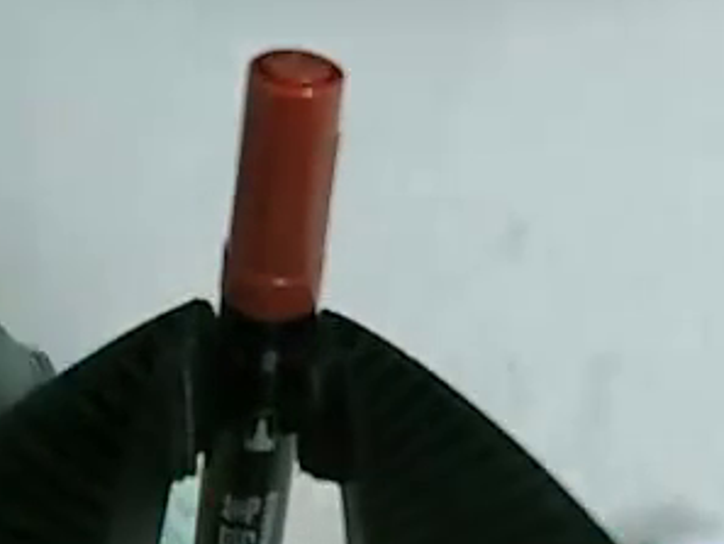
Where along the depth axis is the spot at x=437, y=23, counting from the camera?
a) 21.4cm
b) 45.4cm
b
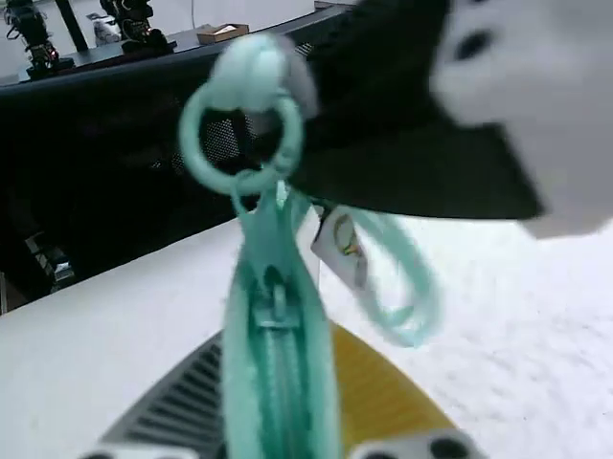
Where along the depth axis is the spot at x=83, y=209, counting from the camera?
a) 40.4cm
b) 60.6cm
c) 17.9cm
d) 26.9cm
b
